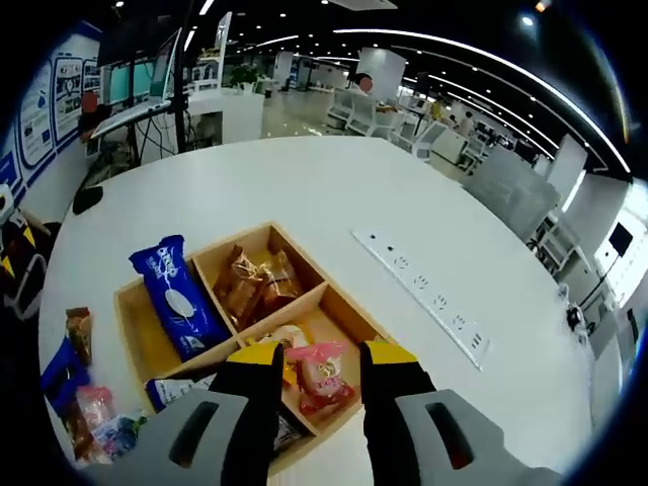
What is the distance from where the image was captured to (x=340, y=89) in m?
2.411

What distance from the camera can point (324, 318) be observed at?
8.36 inches

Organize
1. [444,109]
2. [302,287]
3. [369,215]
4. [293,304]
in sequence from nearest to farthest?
[293,304] < [302,287] < [369,215] < [444,109]

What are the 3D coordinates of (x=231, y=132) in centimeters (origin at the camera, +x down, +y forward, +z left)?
(-101.5, 158.2, 80.8)

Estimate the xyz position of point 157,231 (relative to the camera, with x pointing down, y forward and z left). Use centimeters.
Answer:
(-2.2, 25.2, 24.9)

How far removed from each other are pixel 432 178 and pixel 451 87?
5488 millimetres

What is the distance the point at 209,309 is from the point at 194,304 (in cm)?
1.4

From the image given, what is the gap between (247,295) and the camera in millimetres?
179

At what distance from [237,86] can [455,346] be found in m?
2.151

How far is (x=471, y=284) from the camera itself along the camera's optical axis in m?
0.299

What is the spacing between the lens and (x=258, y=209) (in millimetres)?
329

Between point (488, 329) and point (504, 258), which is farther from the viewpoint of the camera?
point (504, 258)

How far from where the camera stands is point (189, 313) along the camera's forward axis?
5.50 inches

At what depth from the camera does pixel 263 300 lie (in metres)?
0.194

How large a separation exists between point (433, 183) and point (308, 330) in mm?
604

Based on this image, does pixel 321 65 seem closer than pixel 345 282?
No

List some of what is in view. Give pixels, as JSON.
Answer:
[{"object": "four-compartment tray", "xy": [137, 304]}]

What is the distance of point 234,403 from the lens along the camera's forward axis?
0.161 feet
